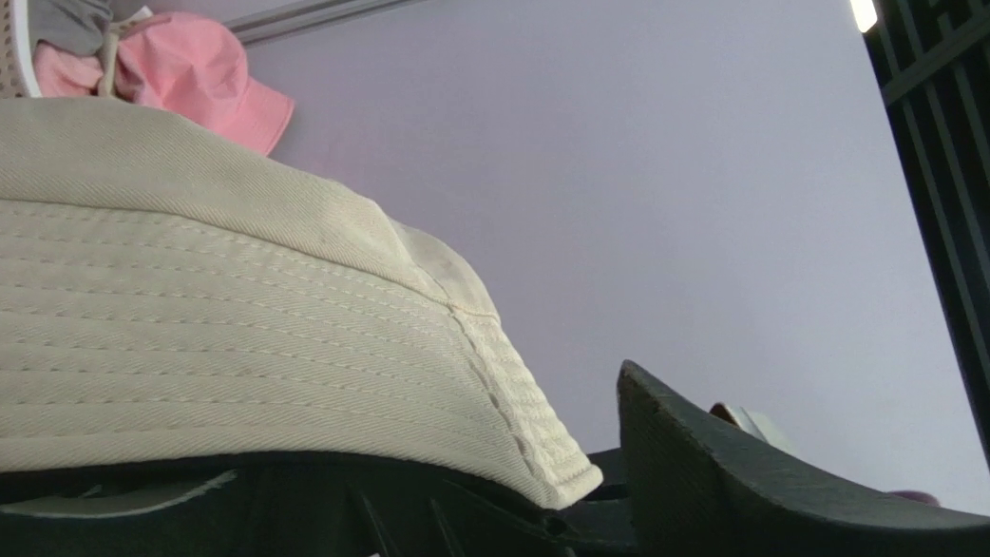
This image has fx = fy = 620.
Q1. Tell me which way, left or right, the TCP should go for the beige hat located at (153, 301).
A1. Left

